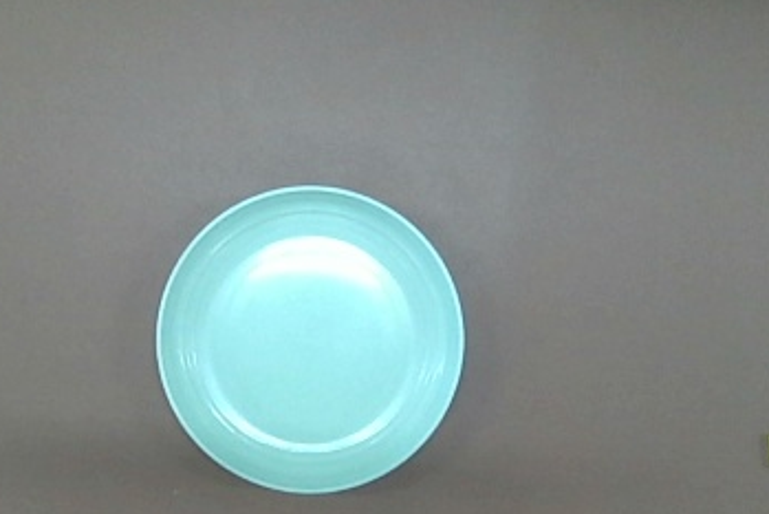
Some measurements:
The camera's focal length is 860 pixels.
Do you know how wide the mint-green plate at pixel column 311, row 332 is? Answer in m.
0.197 m
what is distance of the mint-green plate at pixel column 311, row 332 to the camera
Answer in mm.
569 mm
